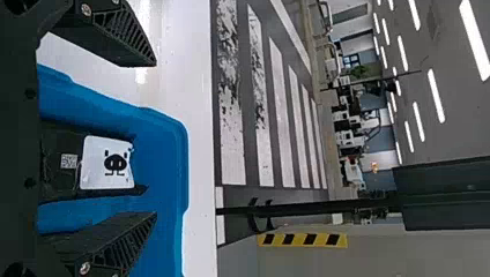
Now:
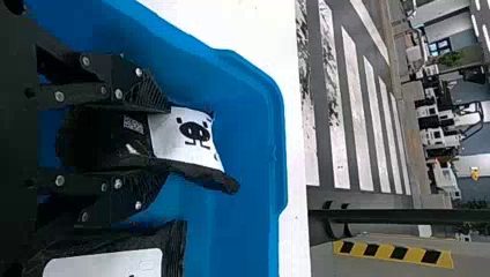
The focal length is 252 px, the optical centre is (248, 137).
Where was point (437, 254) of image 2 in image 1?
[337, 237]
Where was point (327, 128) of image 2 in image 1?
[254, 131]
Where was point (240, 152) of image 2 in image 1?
[156, 172]
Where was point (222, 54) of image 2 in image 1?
[142, 110]
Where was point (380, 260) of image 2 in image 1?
[295, 246]
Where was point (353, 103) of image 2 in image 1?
[278, 108]
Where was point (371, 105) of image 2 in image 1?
[294, 110]
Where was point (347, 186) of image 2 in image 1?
[271, 184]
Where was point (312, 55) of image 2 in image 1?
[242, 63]
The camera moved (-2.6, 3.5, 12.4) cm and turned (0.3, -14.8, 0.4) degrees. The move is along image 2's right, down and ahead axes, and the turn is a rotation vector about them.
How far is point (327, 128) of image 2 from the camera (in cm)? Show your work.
In image 1: (254, 131)
Lens distortion: small
With the camera's turn undone = (254, 131) rotated by (-0.3, 14.8, -0.4) degrees = (321, 132)
Disparity in x = 321 - 327 = -6 px, too small to triangulate
Depth by eye ≈ 243.6 cm
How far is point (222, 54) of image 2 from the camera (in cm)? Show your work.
In image 1: (142, 110)
Lens distortion: small
With the camera's turn undone = (142, 110) rotated by (-0.3, 14.8, -0.4) degrees = (212, 114)
Disparity in y = 114 - 54 = 60 px
Pixels from centre = 114 - 137 = -23 px
Depth = (focal length * move down - pixels from centre * move ahead) / disparity = (252 * 3.5 - (-23) * 12.4) / 60 = (882 - (-285.2)) / 60 = 1167.2 / 60 = 19.5 cm
